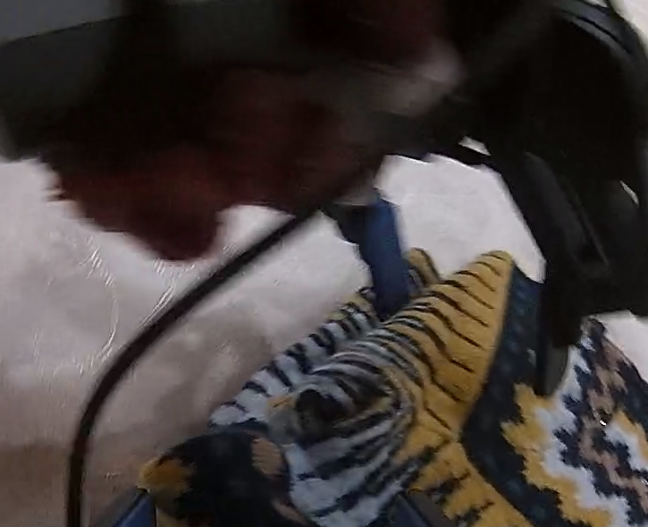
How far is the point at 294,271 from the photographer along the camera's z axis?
12.18 inches

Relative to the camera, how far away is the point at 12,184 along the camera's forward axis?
0.957ft

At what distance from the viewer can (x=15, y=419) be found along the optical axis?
8.47 inches

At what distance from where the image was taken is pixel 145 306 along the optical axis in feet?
0.89

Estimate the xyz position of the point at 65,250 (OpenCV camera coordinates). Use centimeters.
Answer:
(-11.2, -0.8, 27.6)

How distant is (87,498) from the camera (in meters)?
0.20

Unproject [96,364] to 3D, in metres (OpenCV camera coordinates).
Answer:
(-0.087, 0.037, 0.242)

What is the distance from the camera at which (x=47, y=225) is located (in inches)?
11.09

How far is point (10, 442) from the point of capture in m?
0.21

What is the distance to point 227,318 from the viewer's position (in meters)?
0.28

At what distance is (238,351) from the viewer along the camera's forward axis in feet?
0.87
